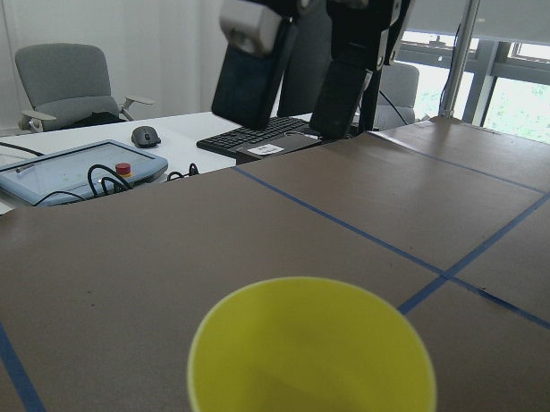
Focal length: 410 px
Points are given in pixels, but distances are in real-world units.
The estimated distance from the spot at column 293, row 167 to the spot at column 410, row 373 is 24.8 inches.
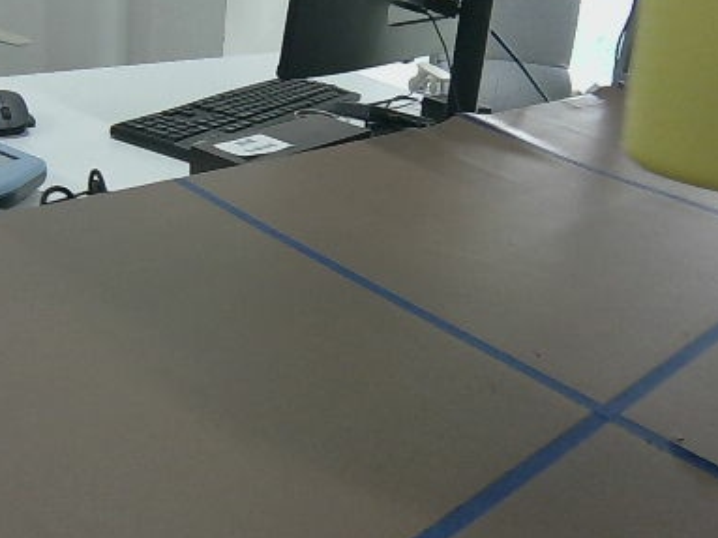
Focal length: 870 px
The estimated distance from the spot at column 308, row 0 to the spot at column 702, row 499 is 25.4 inches.
